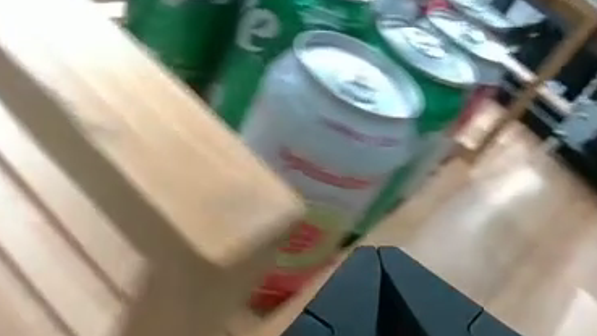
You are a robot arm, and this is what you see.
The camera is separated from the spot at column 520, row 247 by 40.6 centimetres.
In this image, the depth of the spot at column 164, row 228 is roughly 13.1 centimetres.
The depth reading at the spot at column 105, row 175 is 13.6 centimetres.
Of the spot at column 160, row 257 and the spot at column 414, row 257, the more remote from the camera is the spot at column 414, row 257.
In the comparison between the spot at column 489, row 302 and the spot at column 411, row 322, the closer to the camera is the spot at column 411, row 322.
